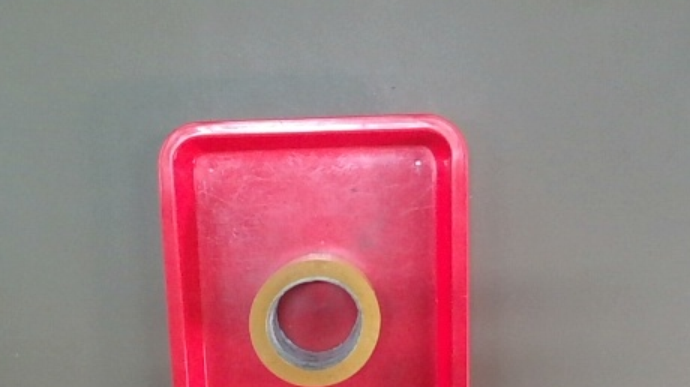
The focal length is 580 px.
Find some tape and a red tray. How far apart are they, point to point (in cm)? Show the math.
Tape: pixel (303, 368), depth ≈ 49.8 cm
Red tray: pixel (314, 233), depth ≈ 53.1 cm
Difference in the image plane ≈ 11.8 cm
Depth difference = 53.1 − 49.8 = 3.3 cm
Straight-line distance = √(difference in the image plane² + depth difference²) = √(11.8² + 3.3²) = 12.3 cm
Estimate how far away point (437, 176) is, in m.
0.52
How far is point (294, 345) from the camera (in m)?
0.54
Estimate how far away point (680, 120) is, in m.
0.51
